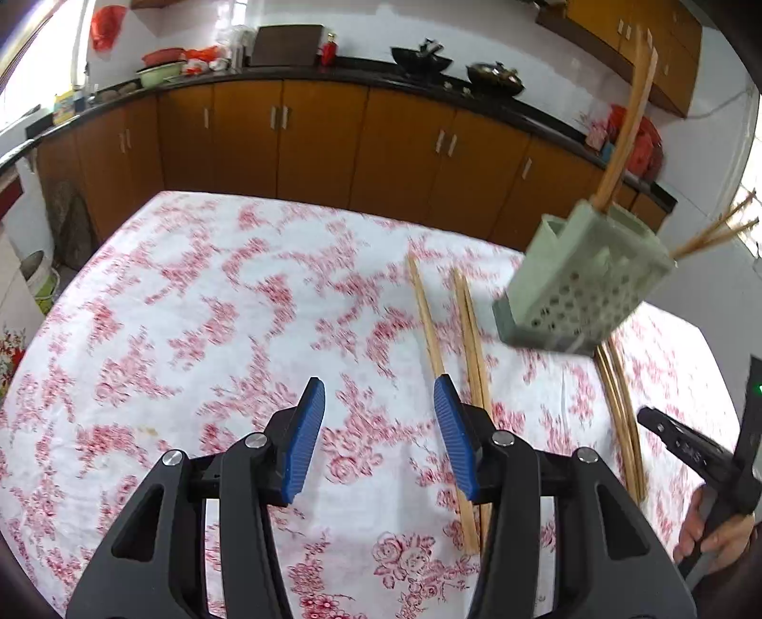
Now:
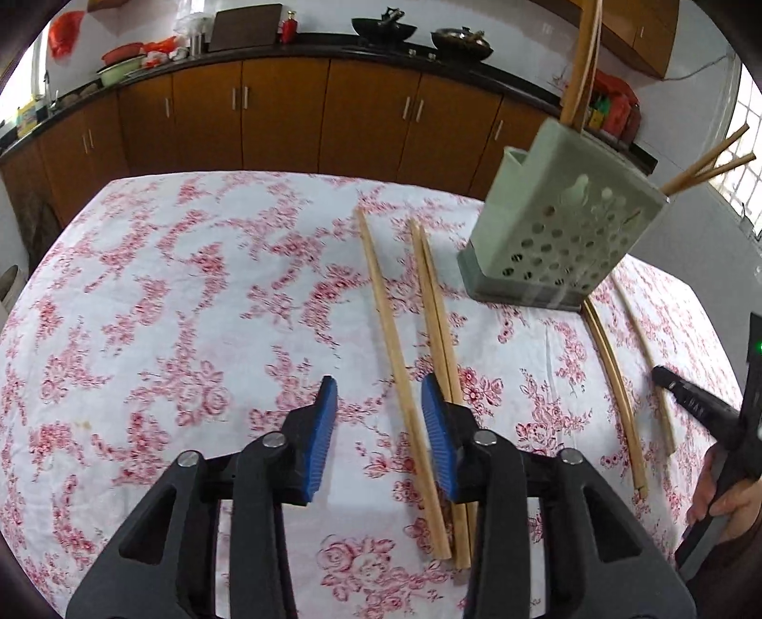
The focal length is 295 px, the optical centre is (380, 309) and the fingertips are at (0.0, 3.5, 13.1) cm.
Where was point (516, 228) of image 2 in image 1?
[547, 289]
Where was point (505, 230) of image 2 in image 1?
[537, 290]
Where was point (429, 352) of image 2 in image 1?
[469, 387]
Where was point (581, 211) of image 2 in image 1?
[601, 276]
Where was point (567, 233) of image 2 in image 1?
[588, 293]
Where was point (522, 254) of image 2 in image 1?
[549, 309]
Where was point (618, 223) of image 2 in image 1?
[631, 284]
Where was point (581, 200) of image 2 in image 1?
[601, 268]
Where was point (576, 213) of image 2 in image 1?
[596, 277]
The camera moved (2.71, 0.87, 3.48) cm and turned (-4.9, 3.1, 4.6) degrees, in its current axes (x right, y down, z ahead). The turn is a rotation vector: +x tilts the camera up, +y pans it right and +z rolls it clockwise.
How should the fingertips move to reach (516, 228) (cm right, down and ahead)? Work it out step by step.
In image 1: (547, 289)
Lens distortion: too large to triangulate
Depth by eye ≈ 16.4 cm
Right of the camera ≈ 8.5 cm
Down from the camera ≈ -5.0 cm
From the fingertips = (right, down, depth) - fingertips = (8.5, -5.0, 16.4) - (0.0, 3.5, 13.1) = (8.5, -8.5, 3.3) cm
Would the fingertips close on that exact spot? no
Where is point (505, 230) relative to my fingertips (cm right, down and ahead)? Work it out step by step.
In image 1: (537, 290)
Lens distortion: too large to triangulate
Depth by eye ≈ 17.1 cm
Right of the camera ≈ 7.9 cm
Down from the camera ≈ -5.0 cm
From the fingertips = (right, down, depth) - fingertips = (7.9, -5.0, 17.1) - (0.0, 3.5, 13.1) = (7.9, -8.5, 4.0) cm
Would the fingertips close on that exact spot? no
